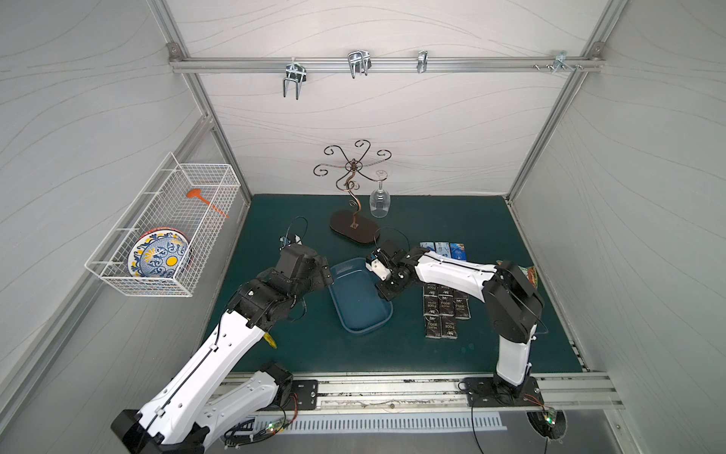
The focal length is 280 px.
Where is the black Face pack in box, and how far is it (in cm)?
(433, 327), 85.3 cm
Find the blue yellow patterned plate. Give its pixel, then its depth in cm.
(160, 252), 63.6 cm
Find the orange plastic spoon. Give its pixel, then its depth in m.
(196, 192), 0.796 m
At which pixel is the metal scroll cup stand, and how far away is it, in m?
(346, 224), 1.106 m
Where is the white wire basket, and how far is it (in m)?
(164, 242), 0.633 m
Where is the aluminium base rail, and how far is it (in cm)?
(402, 390), 76.8 cm
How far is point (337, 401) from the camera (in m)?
0.743
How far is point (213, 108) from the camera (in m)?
0.939
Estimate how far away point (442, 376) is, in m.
0.792
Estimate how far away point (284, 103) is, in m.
0.937
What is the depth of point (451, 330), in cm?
84.4
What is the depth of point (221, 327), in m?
0.447
